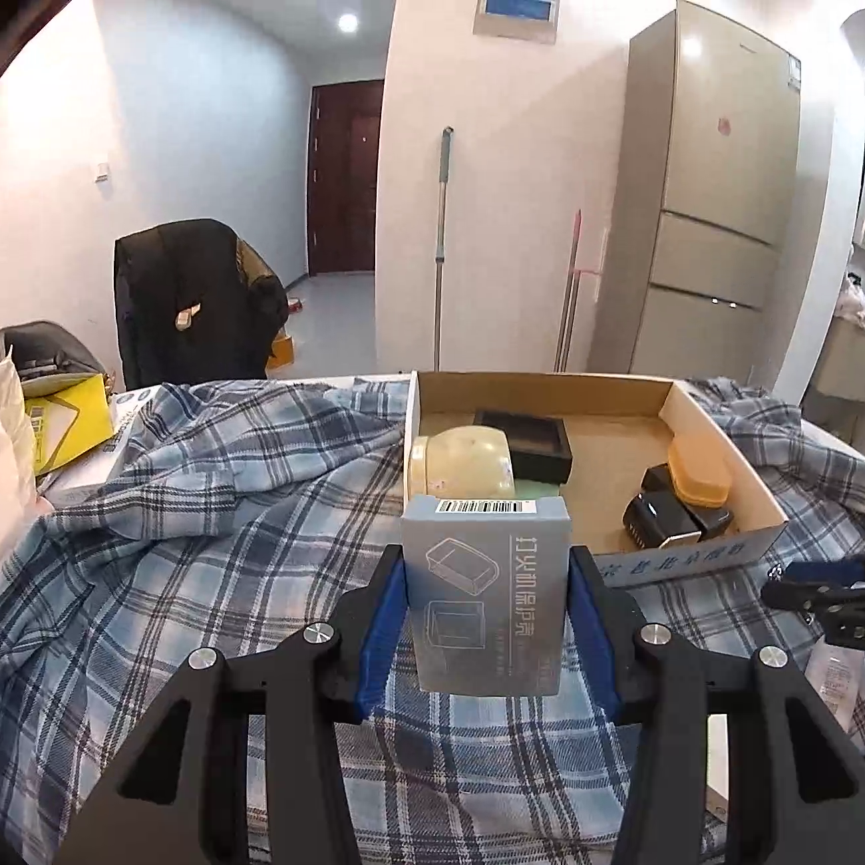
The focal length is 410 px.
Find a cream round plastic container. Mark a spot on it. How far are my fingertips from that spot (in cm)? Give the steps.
Where the fingertips would meet: at (485, 555), depth ≈ 13.1 cm
Cream round plastic container: at (464, 463), depth ≈ 18.0 cm
Forward = object depth − fingertip depth = 18.0 − 13.1 = 4.9 cm
Right of the fingertips ≈ -0.9 cm
Down from the fingertips ≈ -2.9 cm
Straight-line distance = √(forward² + right² + down²) = √(4.9² + (-0.9)² + (-2.9)²) = 5.8 cm
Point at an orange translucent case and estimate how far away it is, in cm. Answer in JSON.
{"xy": [700, 466], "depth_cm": 25.7}
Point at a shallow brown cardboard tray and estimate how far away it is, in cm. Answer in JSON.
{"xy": [694, 553], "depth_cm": 20.6}
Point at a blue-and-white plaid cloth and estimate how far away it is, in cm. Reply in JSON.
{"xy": [188, 533], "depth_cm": 19.1}
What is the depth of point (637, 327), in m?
1.26
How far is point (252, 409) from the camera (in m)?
0.28
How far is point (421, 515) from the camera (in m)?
0.11
